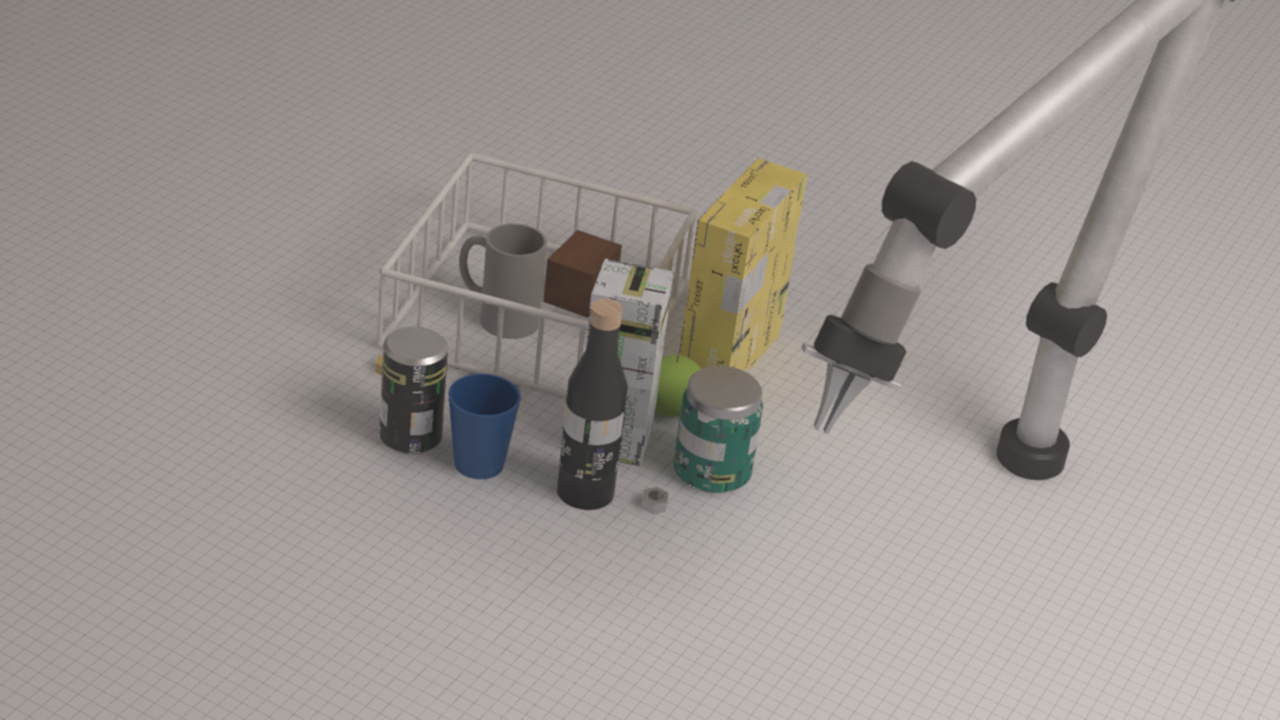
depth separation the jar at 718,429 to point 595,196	0.51 metres.
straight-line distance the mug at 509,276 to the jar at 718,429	0.34 metres.
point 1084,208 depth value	2.92 metres.
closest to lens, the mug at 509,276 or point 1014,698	Point 1014,698.
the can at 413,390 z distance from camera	2.31 metres.
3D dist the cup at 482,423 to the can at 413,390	0.08 metres.
